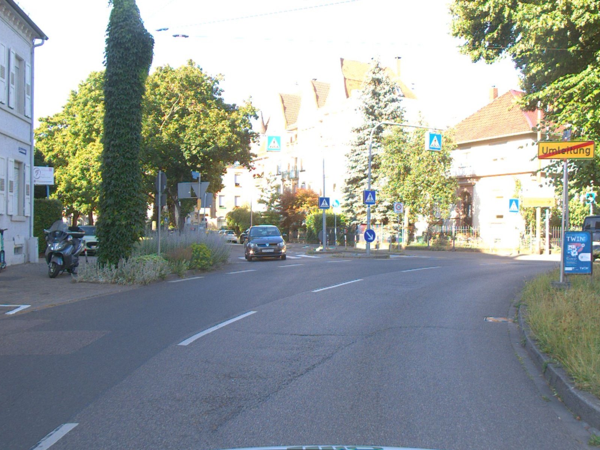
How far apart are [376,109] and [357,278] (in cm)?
3377

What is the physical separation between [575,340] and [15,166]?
66.4 ft

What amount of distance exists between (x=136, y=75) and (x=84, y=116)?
42.6m

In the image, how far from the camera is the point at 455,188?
4460 centimetres

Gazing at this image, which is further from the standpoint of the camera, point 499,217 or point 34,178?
point 499,217

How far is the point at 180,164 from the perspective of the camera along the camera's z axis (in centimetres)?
3813

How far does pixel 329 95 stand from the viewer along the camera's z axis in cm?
6654

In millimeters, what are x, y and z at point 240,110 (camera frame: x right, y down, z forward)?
(-3857, -7174, 39590)

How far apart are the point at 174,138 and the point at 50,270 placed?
24169 millimetres

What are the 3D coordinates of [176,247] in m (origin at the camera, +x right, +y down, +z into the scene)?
(-3.61, 0.63, 17.71)

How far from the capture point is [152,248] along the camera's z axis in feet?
62.9

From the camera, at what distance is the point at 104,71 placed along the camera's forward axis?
16.1 metres

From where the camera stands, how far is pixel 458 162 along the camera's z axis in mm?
44403

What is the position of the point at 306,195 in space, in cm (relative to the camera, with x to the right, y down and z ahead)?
(70, -284, 6228)

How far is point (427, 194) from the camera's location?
3883 cm

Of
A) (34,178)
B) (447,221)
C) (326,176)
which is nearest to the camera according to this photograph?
(34,178)

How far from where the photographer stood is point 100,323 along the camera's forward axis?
29.0ft

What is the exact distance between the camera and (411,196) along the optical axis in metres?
38.8

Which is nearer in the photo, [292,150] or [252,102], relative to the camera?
[252,102]

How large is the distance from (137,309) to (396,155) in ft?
104

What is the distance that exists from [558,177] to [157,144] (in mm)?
24719

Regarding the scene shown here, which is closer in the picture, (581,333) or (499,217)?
(581,333)

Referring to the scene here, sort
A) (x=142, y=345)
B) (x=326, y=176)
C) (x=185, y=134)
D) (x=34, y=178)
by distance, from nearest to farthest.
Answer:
(x=142, y=345), (x=34, y=178), (x=185, y=134), (x=326, y=176)
